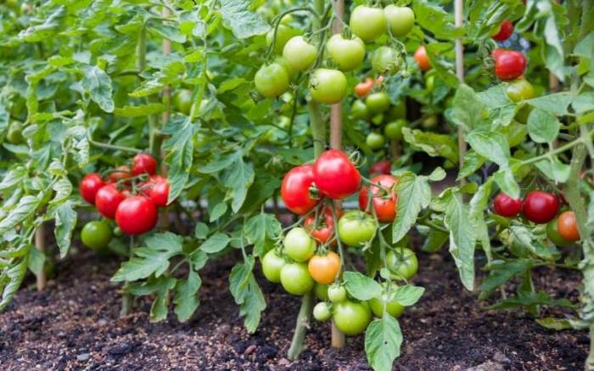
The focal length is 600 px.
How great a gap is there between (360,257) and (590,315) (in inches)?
46.0

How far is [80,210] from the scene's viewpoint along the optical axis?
194 cm

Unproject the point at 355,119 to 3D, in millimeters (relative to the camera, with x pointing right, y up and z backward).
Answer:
(200, 228, -2080)

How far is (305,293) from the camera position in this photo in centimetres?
133

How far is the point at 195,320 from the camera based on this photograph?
1.67 m

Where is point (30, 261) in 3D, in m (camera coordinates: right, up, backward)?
(-0.78, -0.22, -1.77)

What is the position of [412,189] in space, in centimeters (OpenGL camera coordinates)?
(22, -1, -116)

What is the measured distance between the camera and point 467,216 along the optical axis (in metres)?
1.10

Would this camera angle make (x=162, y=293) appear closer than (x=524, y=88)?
No

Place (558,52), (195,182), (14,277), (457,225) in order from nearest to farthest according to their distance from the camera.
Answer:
1. (558,52)
2. (457,225)
3. (14,277)
4. (195,182)

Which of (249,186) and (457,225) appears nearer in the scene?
(457,225)

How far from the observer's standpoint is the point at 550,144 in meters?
1.04

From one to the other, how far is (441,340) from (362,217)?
1.40 ft

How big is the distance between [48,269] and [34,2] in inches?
35.4

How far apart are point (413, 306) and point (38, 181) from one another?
1.03 meters

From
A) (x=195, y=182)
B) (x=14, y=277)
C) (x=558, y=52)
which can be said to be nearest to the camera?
(x=558, y=52)

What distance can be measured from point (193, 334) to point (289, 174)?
0.57 metres

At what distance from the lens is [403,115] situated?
7.03 ft

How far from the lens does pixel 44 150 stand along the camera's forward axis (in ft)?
5.09

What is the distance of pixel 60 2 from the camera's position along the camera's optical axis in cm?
141

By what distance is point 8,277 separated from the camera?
1.37m

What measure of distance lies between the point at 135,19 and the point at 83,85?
0.19 m

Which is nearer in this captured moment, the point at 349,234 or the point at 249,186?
the point at 349,234
